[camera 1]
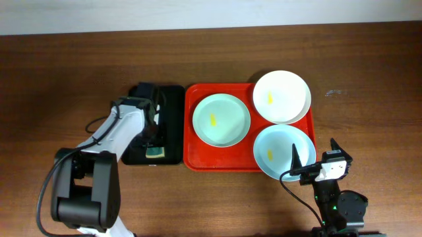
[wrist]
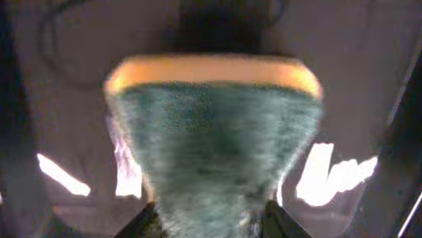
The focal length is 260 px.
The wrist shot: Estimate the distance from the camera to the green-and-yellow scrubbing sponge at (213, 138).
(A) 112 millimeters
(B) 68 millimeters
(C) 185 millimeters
B
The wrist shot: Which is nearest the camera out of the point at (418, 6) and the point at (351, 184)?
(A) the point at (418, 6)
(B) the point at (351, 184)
A
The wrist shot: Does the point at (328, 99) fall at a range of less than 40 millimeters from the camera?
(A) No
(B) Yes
A
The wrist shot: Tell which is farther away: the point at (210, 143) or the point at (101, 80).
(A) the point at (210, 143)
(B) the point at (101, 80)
B
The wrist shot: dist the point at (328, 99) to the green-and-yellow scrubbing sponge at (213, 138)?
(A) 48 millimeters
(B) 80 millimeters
A
